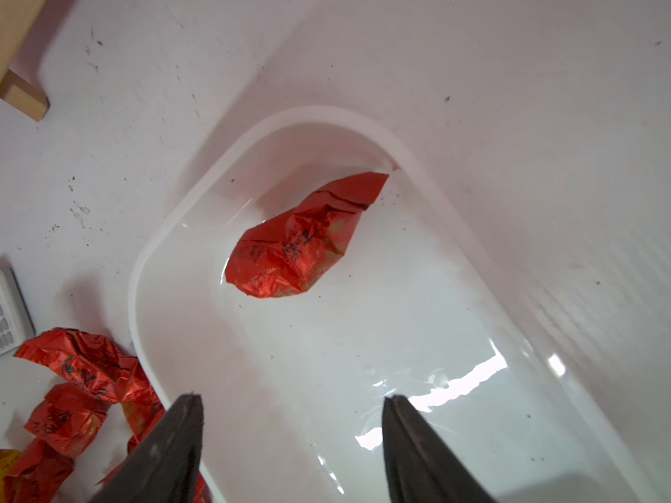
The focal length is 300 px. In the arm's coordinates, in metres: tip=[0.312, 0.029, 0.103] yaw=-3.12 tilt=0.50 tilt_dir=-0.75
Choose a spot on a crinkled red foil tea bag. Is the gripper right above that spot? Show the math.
Crinkled red foil tea bag: at (85, 357)
Going straight down, the gripper lands at: (358, 314)
Error right in the picture ≈ -0.224 m
Error up in the picture ≈ -0.060 m
Picture right, in the arm's axes = (cos(yaw), sin(yaw)) = (cos(-3.12), sin(-3.12)) = (-1.000, -0.022)
Picture up, in the arm's axes = (-sin(yaw), cos(yaw)) = (0.022, -1.000)
Move = error right × picture right + error up × picture up = -0.224 × (-1.000, -0.022) + (-0.060) × (0.022, -1.000) = (0.223, 0.065) m
Goal = tip + move = (0.312, 0.029) + (0.223, 0.065) = (0.535, 0.094) m
Length of the move = √(0.223² + 0.065²) = 0.232 m
Lined up (within 0.02 m)? 0.232 ≥ 0.02, so no
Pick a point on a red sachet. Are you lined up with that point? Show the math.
Red sachet: at (286, 251)
Going straight down, the gripper lands at: (358, 314)
Error right in the picture ≈ -0.025 m
Error up in the picture ≈ 0.041 m
Picture right, in the arm's axes = (cos(yaw), sin(yaw)) = (cos(-3.12), sin(-3.12)) = (-1.000, -0.022)
Picture up, in the arm's axes = (-sin(yaw), cos(yaw)) = (0.022, -1.000)
Move = error right × picture right + error up × picture up = -0.025 × (-1.000, -0.022) + 0.041 × (0.022, -1.000) = (0.026, -0.040) m
Goal = tip + move = (0.312, 0.029) + (0.026, -0.040) = (0.338, -0.011) m
Length of the move = √(0.026² + (-0.040)²) = 0.048 m
Lined up (within 0.02 m)? 0.048 ≥ 0.02, so no
